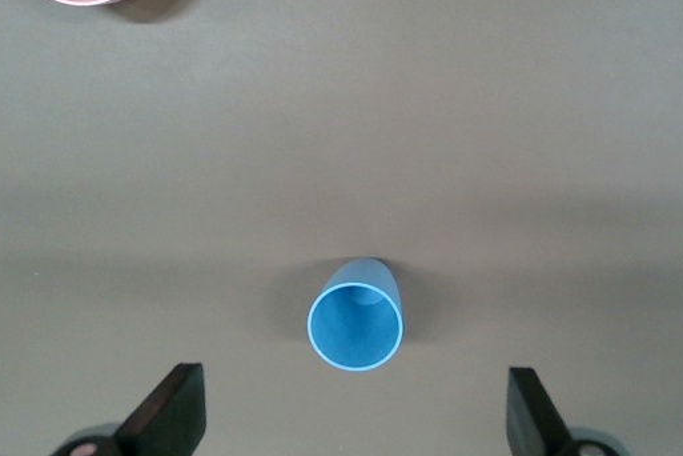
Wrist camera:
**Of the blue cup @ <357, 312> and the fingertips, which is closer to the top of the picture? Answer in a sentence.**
The blue cup @ <357, 312> is closer to the top edge than the fingertips.

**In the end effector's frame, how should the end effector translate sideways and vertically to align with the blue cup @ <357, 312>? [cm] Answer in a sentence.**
In the gripper's frame, pointing the fingers straight at the blue cup @ <357, 312> calls for a shift of 2.3 cm to the left and 9.8 cm down.

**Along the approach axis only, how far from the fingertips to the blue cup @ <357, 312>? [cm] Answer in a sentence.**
The fingertips would draw even with the blue cup @ <357, 312> after a forward move of 33.1 cm.

